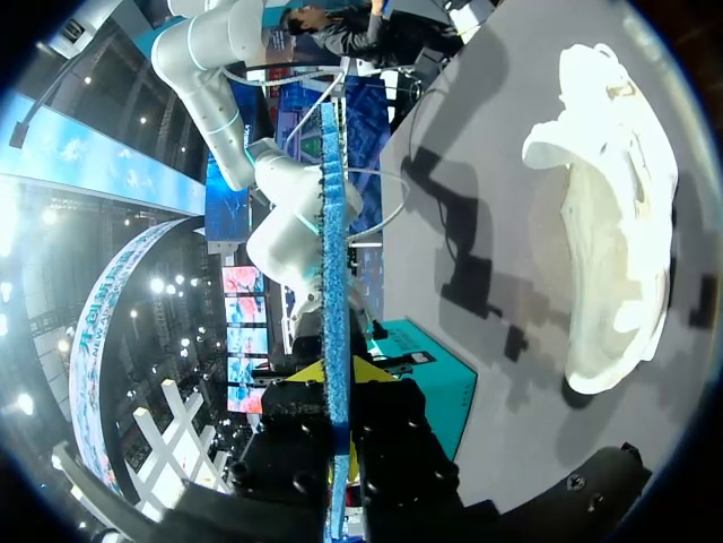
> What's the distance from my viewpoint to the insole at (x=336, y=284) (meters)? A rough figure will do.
It's 0.07 meters away.
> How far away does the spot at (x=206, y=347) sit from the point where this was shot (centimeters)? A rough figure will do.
About 576 centimeters.
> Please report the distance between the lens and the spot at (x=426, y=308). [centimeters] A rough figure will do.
The camera is 57 centimeters from the spot at (x=426, y=308).
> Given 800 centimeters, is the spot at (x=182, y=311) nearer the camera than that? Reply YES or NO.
YES
